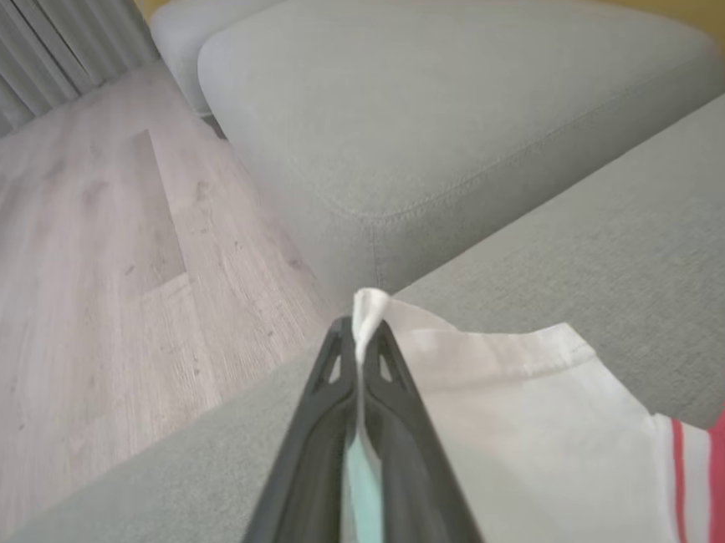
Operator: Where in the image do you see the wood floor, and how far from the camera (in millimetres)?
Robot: (33, 313), 1067 mm
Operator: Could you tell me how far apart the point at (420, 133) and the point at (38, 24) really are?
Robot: 3161 mm
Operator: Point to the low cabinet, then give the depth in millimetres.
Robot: No low cabinet visible
